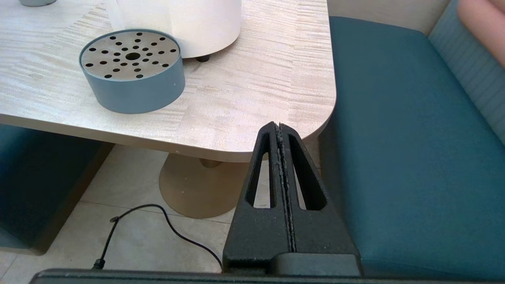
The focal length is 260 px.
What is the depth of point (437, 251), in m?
0.496
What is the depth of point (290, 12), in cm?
47.5
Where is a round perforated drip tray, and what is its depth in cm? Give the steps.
Pixel: (130, 55)
Edge pixels: (81, 55), (179, 55)
Span in pixels = 179 - 81 = 98 px
Real span ≈ 11.2 cm
Depth = focal length · real span / span in pixels = 260 · 11.2 / 98 = 29.7 cm
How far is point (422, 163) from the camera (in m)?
0.627
